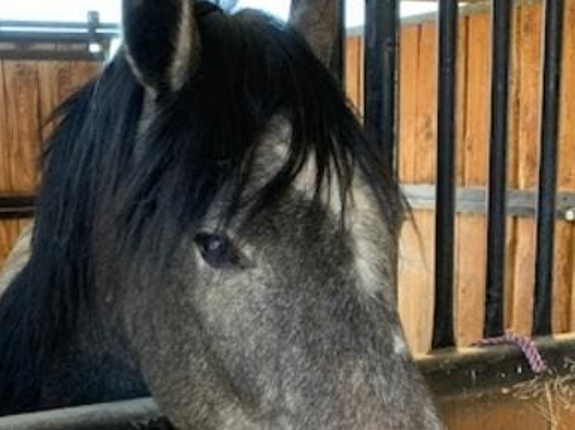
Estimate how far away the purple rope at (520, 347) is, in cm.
111.7
